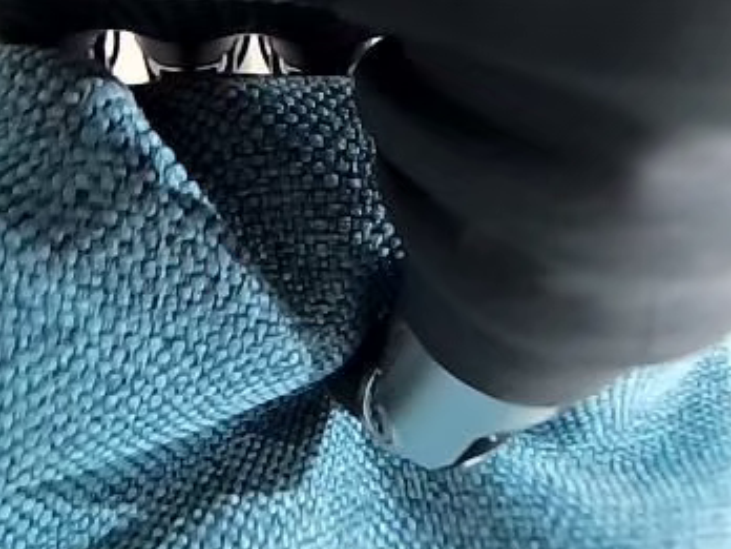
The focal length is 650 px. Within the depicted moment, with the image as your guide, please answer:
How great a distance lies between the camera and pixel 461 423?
0.274 feet

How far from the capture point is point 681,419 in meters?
0.112

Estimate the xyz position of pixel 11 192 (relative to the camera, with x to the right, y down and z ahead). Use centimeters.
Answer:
(-3.8, -0.9, 6.8)

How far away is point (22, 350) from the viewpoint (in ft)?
0.217

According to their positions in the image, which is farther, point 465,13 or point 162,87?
point 162,87

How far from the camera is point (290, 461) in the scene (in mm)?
84

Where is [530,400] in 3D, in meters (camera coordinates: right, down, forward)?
(0.019, 0.015, 0.079)

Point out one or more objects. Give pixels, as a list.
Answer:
- teal cushion (24,484)

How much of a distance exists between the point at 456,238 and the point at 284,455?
0.036 metres

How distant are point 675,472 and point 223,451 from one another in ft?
0.234

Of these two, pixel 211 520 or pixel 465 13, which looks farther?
pixel 211 520

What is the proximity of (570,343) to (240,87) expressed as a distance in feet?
0.159

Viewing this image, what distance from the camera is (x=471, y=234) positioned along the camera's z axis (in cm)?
6.8

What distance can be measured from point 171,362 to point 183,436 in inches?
0.41

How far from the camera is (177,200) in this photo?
73 mm

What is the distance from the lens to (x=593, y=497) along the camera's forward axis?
3.94 inches

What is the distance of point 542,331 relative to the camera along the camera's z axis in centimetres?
7.2
